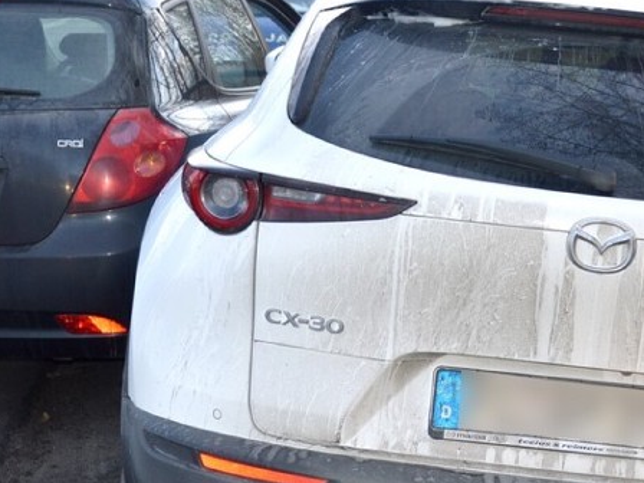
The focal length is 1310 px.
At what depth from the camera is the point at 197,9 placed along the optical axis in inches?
239

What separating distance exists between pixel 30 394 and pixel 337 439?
10.2 feet

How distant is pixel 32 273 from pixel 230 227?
1.95m

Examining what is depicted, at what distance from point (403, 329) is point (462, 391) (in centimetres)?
17

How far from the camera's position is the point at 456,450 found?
2671 mm

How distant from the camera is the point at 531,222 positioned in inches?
103

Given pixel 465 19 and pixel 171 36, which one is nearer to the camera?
pixel 465 19

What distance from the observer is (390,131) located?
9.30 ft

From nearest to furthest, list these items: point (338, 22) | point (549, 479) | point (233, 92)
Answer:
point (549, 479)
point (338, 22)
point (233, 92)

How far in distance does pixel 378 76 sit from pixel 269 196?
0.40 metres

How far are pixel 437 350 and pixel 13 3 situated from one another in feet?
9.82

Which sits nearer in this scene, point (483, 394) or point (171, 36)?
point (483, 394)

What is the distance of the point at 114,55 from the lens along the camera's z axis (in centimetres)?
493

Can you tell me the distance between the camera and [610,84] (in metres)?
2.91

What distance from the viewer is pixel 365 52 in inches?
120

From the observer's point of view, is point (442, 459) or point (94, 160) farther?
point (94, 160)

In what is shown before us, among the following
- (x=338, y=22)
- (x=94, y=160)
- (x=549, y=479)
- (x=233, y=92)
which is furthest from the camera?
(x=233, y=92)

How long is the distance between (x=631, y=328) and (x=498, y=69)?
69 centimetres

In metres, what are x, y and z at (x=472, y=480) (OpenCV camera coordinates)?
(0.30, 0.48, 2.65)

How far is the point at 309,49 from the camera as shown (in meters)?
3.12

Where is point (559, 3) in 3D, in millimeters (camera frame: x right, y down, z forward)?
(554, -554, 3051)

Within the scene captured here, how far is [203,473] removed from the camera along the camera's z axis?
278 centimetres

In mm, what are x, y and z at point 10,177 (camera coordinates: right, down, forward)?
(-1084, -223, 4611)
